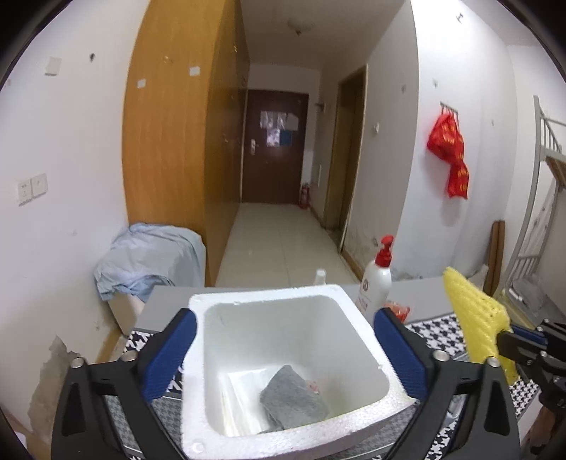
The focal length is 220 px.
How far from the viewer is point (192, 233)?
1.272 metres

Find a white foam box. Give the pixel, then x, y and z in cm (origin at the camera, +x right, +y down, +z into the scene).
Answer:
(269,311), at (-1.7, 7.4, 23.8)

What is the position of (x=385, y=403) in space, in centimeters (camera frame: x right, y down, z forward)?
(7.7, 12.1, 12.1)

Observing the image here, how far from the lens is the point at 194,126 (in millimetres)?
1030

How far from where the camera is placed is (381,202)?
1555 millimetres

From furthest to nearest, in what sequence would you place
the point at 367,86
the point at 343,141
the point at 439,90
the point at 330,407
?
the point at 343,141, the point at 367,86, the point at 439,90, the point at 330,407

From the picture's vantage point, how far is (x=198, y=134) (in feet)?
3.478

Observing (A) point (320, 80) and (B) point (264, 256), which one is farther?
(A) point (320, 80)

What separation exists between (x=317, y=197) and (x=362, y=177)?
4.718 ft

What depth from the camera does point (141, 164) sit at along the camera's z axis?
1.076m

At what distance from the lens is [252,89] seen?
2.937 m

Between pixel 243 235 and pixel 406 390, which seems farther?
pixel 243 235

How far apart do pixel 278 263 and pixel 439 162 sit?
1.652 metres

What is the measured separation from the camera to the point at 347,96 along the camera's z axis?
7.022ft

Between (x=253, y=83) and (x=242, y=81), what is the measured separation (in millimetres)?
923

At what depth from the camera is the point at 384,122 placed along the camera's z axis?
1392mm

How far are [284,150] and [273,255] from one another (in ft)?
7.071

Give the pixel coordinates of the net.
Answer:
(474, 318)

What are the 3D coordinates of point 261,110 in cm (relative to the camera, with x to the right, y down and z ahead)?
(-38.0, -227.6, 312.9)
